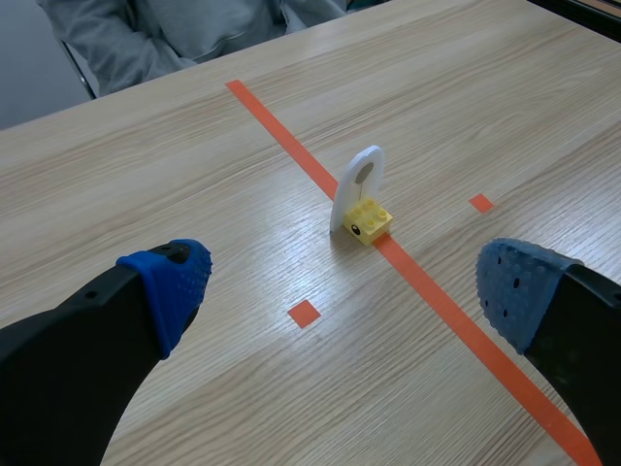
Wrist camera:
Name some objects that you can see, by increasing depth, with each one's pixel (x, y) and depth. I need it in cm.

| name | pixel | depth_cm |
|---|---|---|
| orange tape strip | [519, 385] | 28.8 |
| orange tape square | [304, 314] | 32.0 |
| white plastic piece | [347, 193] | 33.3 |
| yellow toy block | [367, 219] | 34.8 |
| orange tape square | [479, 201] | 39.0 |

